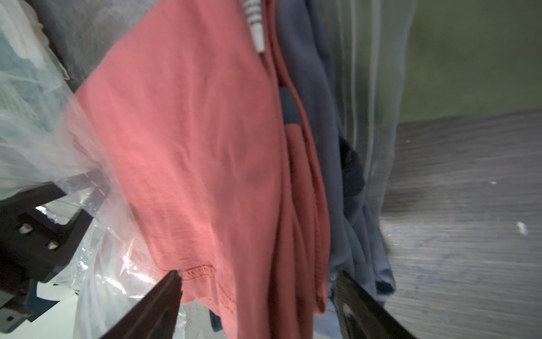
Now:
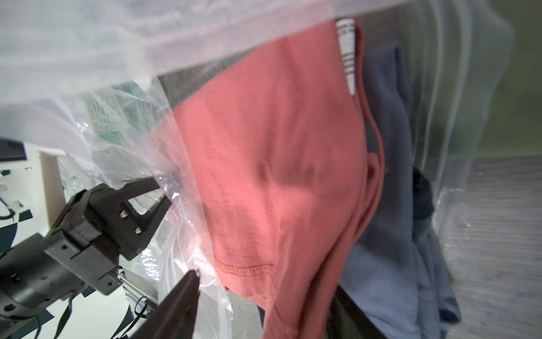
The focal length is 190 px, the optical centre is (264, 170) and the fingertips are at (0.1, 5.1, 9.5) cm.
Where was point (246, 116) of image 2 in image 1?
[154, 92]
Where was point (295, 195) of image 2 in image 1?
[218, 185]
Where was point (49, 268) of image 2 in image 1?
out of view
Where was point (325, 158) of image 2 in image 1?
[238, 135]
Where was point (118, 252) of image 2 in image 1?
[24, 276]
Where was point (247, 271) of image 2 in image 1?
[185, 274]
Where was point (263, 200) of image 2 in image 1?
[189, 194]
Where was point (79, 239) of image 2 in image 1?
out of view
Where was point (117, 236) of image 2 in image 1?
[19, 256]
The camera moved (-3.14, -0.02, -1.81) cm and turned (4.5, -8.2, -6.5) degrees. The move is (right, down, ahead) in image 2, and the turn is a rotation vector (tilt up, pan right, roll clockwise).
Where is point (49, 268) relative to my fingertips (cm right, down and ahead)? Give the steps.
Match in image 1: out of view, so can't triangulate
Estimated depth ≈ 14.4 cm
Right of the camera ≈ -16.4 cm
Down from the camera ≈ 7.0 cm
Offset = (right, down, depth) − fingertips = (-16.4, 7.0, 14.4) − (0.1, 5.1, 9.5) = (-16.5, 1.9, 4.9) cm
Is that point where the fingertips would close? no
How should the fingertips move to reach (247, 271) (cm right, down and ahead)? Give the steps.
Match in image 1: (185, 274)
Lens distortion: small
Corrected for the turn = (185, 274) rotated by (-4.5, 8.2, 6.5) degrees = (201, 280)
Disparity in x = 201 − 247 = -46 px
Pixels from centre = 201 − 264 = -63 px
Depth = (focal length × move right − pixels from centre × move ahead) / disparity = (190 × (-3.14) − (-63) × (-1.81)) / (-46) = (-596.6 − 114.03) / (-46) = -710.63 / (-46) = 15.4 cm
Right of the camera ≈ -1.4 cm
Down from the camera ≈ 7.7 cm
Offset = (right, down, depth) − fingertips = (-1.4, 7.7, 15.4) − (0.1, 5.1, 9.5) = (-1.5, 2.6, 5.9) cm
Is that point where the fingertips would close? no
